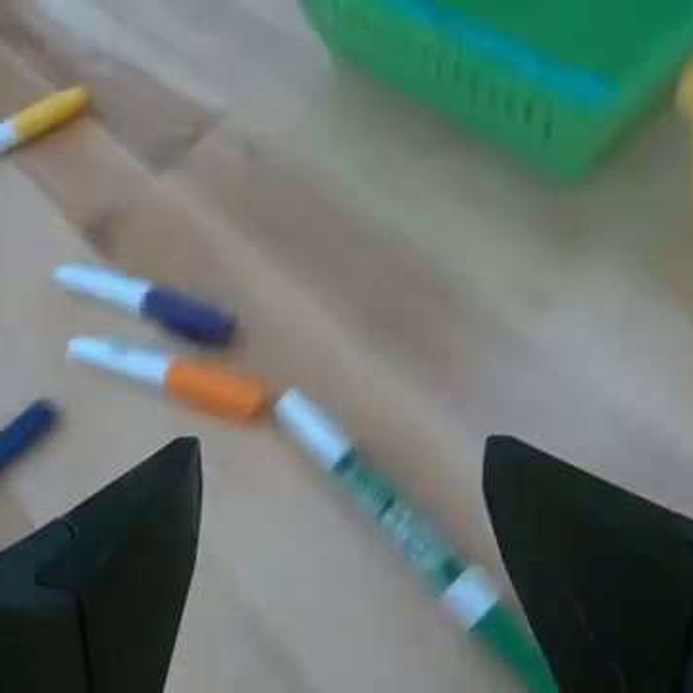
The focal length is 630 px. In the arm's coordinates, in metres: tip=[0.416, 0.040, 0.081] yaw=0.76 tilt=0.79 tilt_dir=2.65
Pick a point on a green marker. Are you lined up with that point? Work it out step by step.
Green marker: pixel (397, 518)
Where the gripper would land if lowered straight down: (405, 514)
Offset right in the image: about -0.003 m
Offset up in the image: about -0.001 m
Image right, in the arm's axes = (cos(yaw), sin(yaw)) = (cos(0.76), sin(0.76)) = (0.725, 0.689)
Image up, in the arm's axes = (-sin(yaw), cos(yaw)) = (-0.689, 0.725)
Move = offset right * image right + offset up * image up = -0.003 * (0.725, 0.689) + (-0.001) * (-0.689, 0.725) = (-0.001, -0.003) m
Goal = tip + move = (0.416, 0.040) + (-0.001, -0.003) = (0.415, 0.037) m
Distance to move = sqrt((-0.001)^2 + (-0.003)^2) = 0.003 m
Lined up (within 0.02 m)? 0.003 < 0.02, so yes
